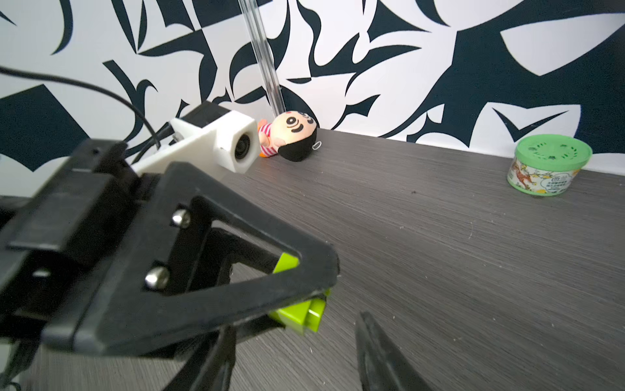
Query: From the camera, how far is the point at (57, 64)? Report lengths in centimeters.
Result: The point at (57, 64) sits about 39.7 cm away.
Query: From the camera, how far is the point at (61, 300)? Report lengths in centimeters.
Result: The point at (61, 300) sits about 6.6 cm away.
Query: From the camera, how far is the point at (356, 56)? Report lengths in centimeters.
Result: The point at (356, 56) sits about 48.6 cm away.
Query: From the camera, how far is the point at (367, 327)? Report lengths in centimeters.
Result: The point at (367, 327) sits about 8.0 cm away.
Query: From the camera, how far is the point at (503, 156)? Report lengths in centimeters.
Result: The point at (503, 156) sits about 37.2 cm away.
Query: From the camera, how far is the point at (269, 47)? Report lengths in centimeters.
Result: The point at (269, 47) sits about 64.8 cm away.
